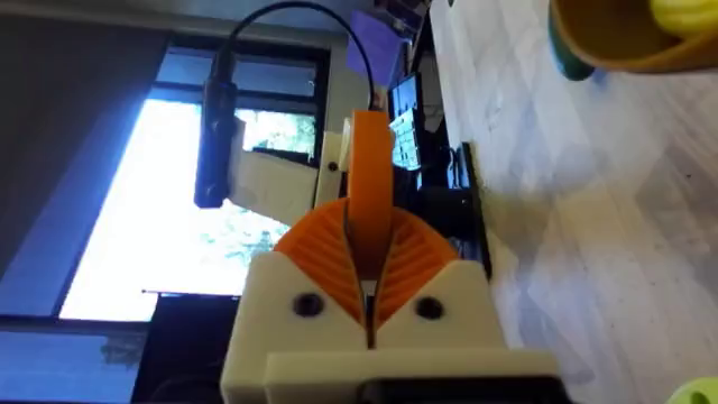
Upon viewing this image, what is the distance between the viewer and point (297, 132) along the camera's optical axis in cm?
322.0

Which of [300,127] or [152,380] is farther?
[300,127]

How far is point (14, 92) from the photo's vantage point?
2.878 metres

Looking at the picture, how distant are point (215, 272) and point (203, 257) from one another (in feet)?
0.414

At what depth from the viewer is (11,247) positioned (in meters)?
2.361

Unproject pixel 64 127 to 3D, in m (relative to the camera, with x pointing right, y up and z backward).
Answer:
(-2.053, 0.473, -2.809)

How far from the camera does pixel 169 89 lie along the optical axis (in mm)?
3189

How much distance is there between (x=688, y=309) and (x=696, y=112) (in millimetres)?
102

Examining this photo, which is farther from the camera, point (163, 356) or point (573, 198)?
point (163, 356)

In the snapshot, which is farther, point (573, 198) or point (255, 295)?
point (573, 198)

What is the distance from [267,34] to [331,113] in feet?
3.043

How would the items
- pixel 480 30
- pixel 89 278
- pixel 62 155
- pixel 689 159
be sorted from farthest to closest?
pixel 62 155
pixel 89 278
pixel 480 30
pixel 689 159

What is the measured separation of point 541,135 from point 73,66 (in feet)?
12.058

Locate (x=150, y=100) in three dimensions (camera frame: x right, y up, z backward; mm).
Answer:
(-1625, 732, -3129)

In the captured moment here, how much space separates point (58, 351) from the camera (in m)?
2.082

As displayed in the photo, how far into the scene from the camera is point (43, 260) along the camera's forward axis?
2.349 m

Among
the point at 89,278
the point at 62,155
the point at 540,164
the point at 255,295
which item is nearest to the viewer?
the point at 255,295

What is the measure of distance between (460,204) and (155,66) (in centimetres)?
334.4

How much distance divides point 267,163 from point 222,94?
74mm

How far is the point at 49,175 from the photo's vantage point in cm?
261.5

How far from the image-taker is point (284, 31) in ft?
11.042

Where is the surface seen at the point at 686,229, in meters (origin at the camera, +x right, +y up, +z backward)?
(0.169, -0.017, -0.214)

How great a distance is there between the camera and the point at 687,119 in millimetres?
219
